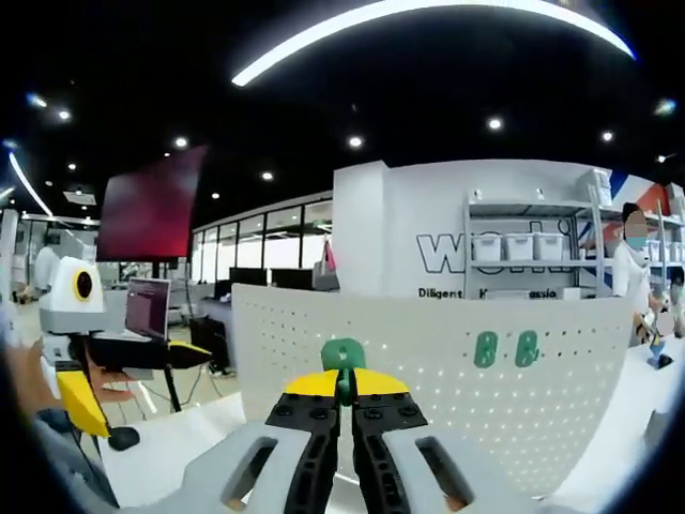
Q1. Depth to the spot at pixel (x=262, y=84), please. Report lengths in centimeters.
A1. Maybe 176.4 centimeters.

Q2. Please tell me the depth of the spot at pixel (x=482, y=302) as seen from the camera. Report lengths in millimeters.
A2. About 217 millimeters from the camera.

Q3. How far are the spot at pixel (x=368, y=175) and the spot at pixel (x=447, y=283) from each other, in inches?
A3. I'd say 64.4 inches.

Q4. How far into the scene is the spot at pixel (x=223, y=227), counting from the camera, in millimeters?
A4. 5540 millimeters, roughly.

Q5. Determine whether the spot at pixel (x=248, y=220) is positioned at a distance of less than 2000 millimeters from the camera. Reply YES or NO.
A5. NO

